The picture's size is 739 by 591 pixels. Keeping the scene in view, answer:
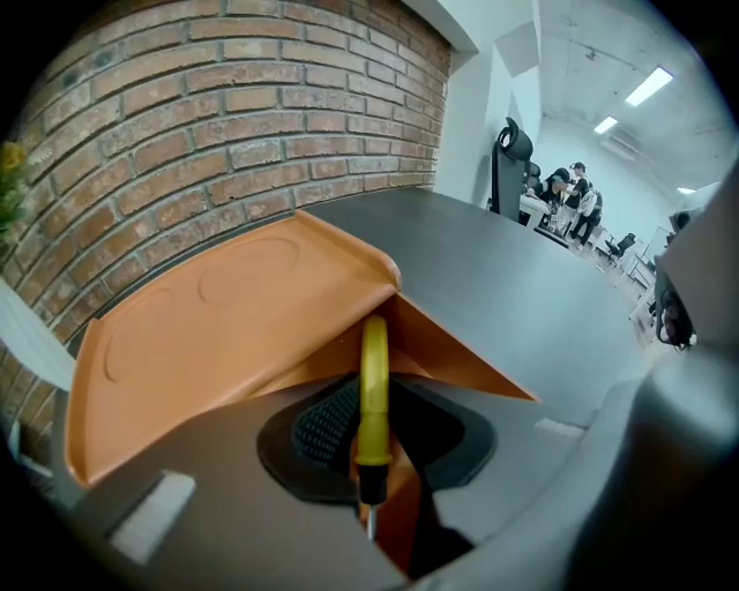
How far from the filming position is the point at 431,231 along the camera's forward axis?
344 mm

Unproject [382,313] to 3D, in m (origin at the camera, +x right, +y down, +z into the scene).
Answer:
(0.010, 0.018, 0.144)

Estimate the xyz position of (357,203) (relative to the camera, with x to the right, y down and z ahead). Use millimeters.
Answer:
(-38, -245, 450)

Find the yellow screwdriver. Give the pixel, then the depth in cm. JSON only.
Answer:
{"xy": [373, 353], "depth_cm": 10.7}

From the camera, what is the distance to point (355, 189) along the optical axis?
1.676 feet

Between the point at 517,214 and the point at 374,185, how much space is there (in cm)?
90.7

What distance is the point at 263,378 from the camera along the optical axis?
7.2 centimetres

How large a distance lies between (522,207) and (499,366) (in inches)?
59.05

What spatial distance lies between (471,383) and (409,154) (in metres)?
0.774

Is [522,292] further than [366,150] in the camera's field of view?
No

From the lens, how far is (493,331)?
0.172m

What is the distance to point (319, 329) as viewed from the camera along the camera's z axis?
91mm

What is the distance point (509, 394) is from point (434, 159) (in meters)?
0.963

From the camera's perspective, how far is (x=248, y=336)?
85mm

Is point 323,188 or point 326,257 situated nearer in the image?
point 326,257

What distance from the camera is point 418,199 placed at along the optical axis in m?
0.521

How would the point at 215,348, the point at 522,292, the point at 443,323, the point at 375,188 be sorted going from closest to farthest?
the point at 215,348
the point at 443,323
the point at 522,292
the point at 375,188

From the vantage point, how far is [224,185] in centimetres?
26.3
